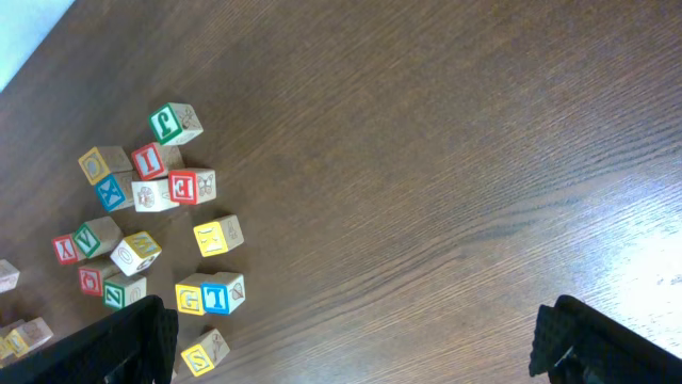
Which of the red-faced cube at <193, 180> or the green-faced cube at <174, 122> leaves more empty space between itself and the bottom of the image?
the green-faced cube
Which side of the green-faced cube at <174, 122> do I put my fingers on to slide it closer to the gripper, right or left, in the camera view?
left
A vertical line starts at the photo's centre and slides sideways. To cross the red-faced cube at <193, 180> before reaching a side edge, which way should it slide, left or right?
left
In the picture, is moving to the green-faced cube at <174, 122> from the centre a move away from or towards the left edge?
towards
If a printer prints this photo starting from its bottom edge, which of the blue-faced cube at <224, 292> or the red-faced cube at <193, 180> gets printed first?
the blue-faced cube
